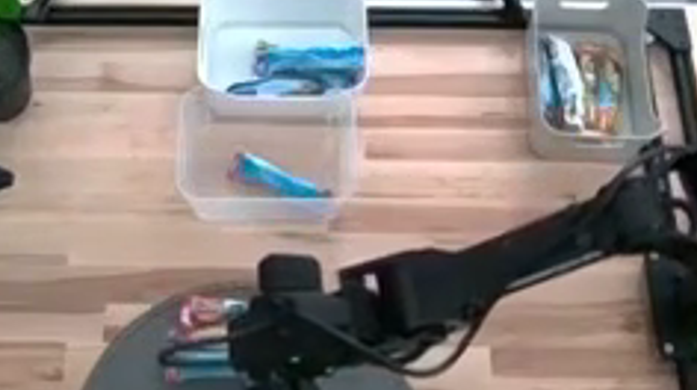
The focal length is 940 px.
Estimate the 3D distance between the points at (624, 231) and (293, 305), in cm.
25.4
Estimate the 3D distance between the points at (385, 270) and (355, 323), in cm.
5.0
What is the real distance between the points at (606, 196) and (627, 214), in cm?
2.0
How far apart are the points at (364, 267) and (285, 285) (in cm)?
13.7
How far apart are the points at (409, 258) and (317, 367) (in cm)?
15.5
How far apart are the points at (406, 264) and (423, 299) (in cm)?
3.3
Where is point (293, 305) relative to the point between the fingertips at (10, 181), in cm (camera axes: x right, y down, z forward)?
22.0, 9.9, 1.6
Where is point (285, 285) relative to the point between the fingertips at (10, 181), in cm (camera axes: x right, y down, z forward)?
21.6, 10.2, 16.8
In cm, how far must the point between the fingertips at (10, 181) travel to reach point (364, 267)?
29.4
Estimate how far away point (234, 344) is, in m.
0.83
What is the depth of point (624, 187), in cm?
67.8
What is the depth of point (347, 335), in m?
0.77
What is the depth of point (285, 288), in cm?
89.7
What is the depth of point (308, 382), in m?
0.89
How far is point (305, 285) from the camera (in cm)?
91.4
